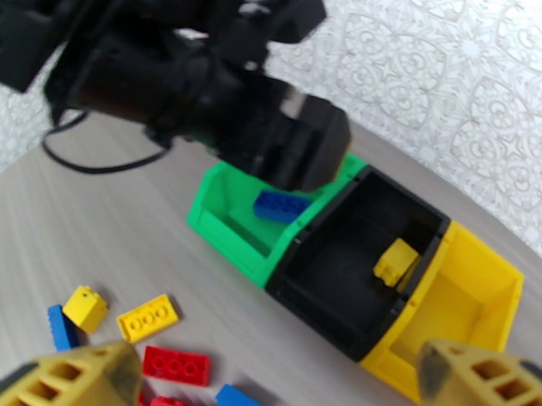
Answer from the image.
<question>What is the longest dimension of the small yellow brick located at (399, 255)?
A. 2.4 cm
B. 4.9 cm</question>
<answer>B</answer>
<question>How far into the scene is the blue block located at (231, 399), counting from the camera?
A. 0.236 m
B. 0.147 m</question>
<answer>A</answer>
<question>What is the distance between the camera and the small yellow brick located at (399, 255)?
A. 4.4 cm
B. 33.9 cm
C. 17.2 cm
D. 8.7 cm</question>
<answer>B</answer>
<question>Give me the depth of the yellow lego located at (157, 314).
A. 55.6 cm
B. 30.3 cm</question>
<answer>B</answer>
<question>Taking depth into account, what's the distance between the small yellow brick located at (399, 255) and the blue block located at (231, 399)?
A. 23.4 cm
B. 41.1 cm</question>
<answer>A</answer>
